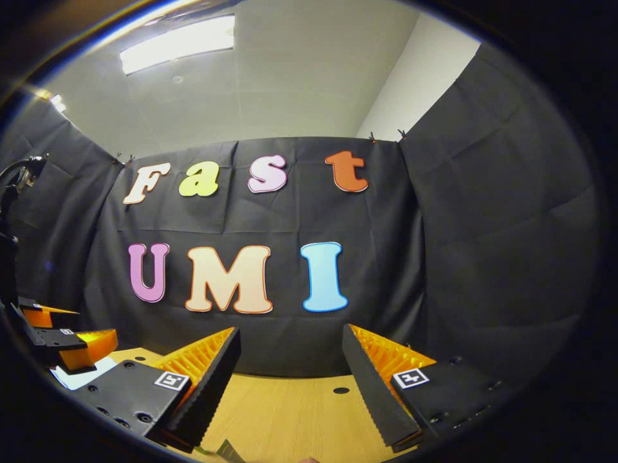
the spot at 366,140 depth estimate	42.8 in
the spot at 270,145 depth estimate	40.7 in
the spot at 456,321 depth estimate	22.6 in
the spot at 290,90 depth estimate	68.9 in
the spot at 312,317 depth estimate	26.8 in
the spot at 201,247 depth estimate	29.8 in
